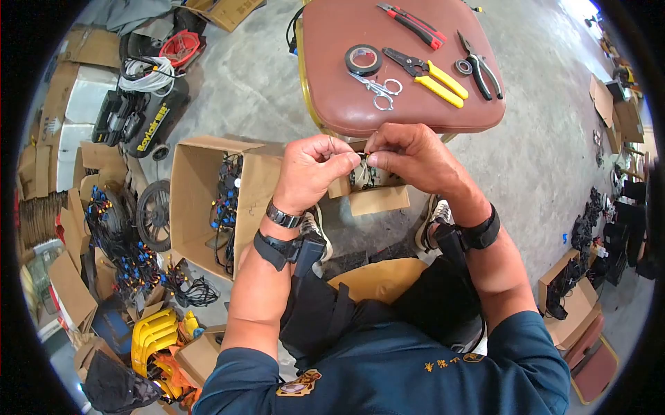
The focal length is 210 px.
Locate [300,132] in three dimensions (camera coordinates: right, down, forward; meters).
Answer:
(-0.144, -0.302, 0.775)

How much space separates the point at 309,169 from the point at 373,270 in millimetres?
387

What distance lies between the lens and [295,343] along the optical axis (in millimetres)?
404

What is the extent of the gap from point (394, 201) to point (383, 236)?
0.193 metres

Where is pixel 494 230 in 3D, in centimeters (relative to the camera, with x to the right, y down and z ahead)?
(20.6, 2.6, 22.4)

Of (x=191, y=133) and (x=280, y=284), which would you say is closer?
(x=280, y=284)

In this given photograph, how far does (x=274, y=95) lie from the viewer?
2.502ft

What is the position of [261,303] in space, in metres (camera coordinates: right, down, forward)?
(-0.118, 0.143, 0.292)

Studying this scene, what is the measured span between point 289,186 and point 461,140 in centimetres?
73.2

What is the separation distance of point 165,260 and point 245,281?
40.54 inches

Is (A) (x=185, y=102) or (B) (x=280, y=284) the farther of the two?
(A) (x=185, y=102)

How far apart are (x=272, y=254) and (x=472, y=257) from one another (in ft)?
0.954

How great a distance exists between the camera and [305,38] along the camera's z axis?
0.999 feet

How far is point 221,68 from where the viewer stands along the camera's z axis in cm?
76.5

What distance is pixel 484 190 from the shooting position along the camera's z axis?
72.5cm

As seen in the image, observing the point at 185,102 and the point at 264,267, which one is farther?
the point at 185,102

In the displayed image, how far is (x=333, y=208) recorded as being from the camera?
81.5 centimetres

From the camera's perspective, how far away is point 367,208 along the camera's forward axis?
26.84 inches

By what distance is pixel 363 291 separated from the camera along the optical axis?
52.9 cm

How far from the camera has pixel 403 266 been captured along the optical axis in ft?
1.703

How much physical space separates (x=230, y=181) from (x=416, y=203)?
73.9 centimetres
